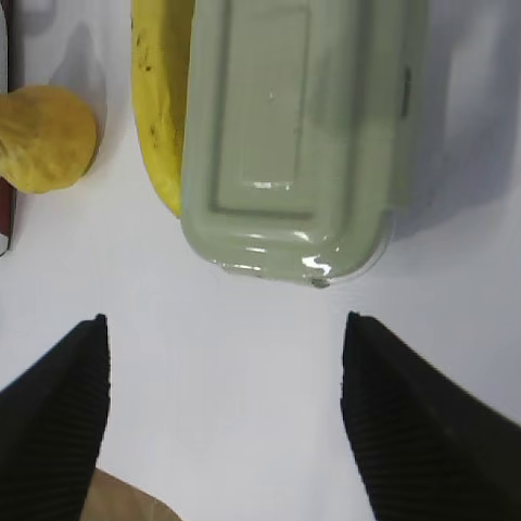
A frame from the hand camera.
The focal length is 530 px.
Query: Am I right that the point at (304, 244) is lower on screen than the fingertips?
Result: No.
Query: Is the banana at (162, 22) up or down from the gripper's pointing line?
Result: The gripper should go up.
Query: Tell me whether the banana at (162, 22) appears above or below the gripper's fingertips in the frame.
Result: The banana at (162, 22) appears above the gripper's fingertips in the frame.
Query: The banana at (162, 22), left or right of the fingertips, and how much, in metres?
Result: 0.029 metres to the left.
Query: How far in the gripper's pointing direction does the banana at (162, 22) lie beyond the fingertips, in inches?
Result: 8.7 inches or so.
